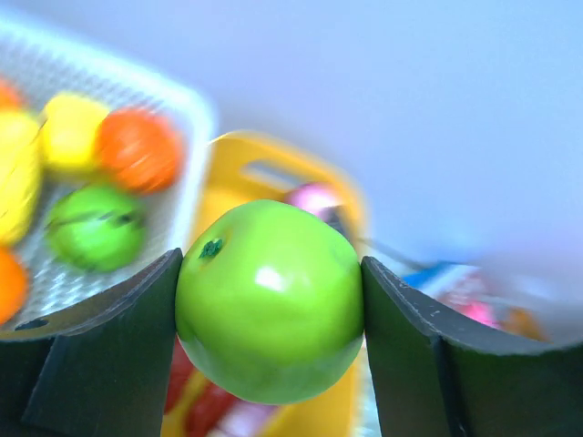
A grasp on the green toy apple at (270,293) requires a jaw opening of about 2.5 inches.
